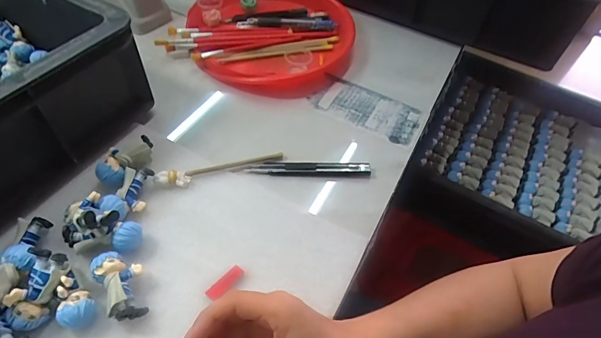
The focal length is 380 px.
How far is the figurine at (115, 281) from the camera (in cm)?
32.2
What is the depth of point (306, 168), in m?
0.42
